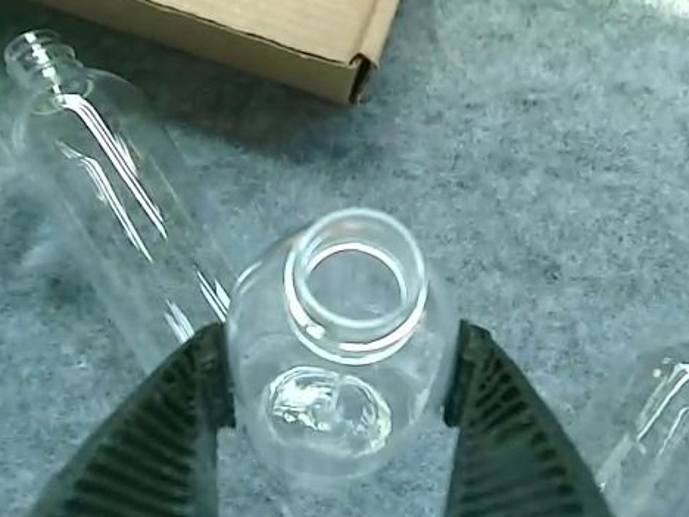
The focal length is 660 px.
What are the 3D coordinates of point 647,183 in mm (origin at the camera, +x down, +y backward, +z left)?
(-26, -228, -105)

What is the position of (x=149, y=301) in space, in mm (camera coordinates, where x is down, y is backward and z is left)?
(14, -215, 62)

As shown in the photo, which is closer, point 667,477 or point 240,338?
point 240,338

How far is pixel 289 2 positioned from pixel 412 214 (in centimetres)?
8.4

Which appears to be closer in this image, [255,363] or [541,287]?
[255,363]

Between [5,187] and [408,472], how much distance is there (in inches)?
6.20

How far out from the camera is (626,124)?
0.752 ft

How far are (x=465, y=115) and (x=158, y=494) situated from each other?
0.171 m

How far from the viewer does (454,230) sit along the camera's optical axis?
222 mm

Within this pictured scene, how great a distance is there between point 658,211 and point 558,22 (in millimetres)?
75

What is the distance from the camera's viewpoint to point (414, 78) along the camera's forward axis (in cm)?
22.6

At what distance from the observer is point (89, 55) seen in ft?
0.725

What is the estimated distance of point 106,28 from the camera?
0.728ft

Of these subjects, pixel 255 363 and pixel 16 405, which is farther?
pixel 16 405

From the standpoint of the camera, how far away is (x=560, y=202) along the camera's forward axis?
0.225 m

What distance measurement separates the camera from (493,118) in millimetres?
227

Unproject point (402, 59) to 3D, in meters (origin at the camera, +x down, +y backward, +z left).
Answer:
(-0.069, -0.227, -0.020)

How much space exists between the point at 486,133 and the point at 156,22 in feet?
0.370

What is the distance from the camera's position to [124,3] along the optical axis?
0.192 meters

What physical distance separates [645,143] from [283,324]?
0.554ft

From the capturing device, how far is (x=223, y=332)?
12.7 centimetres
